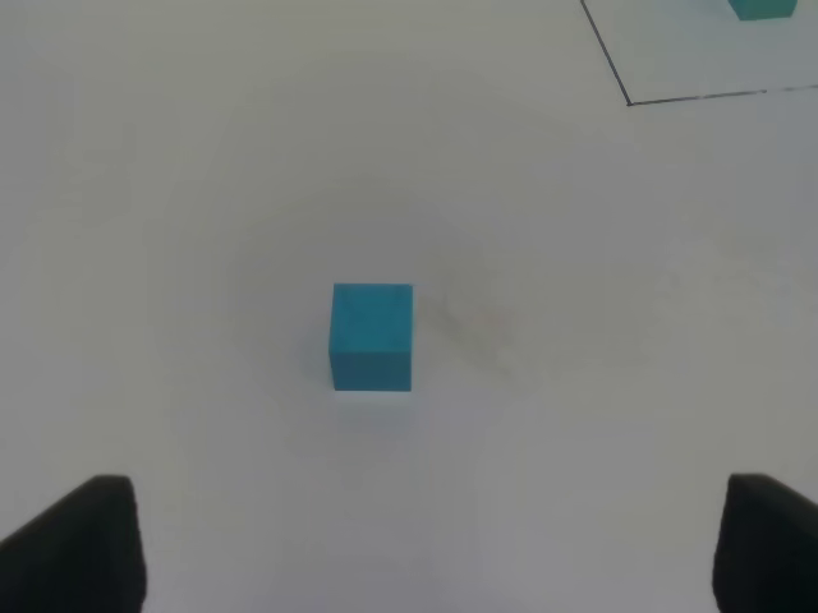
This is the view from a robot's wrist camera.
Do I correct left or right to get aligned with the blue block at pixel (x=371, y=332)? left
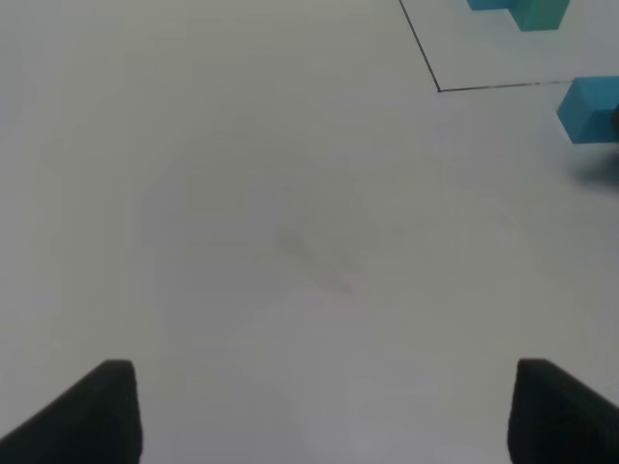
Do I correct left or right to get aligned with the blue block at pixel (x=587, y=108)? right
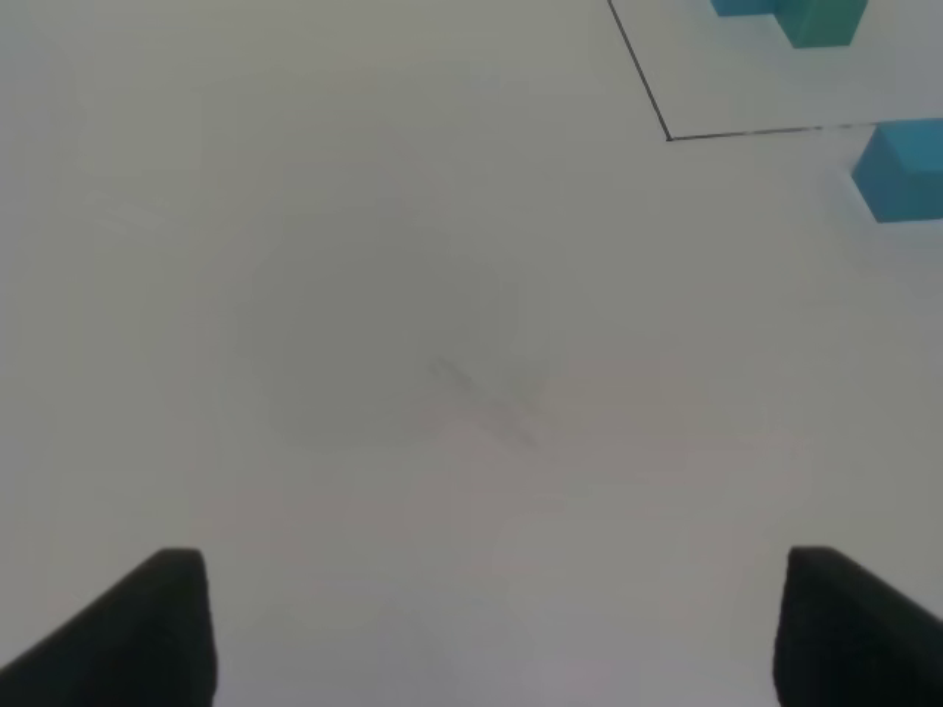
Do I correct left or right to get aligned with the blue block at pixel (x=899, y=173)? right
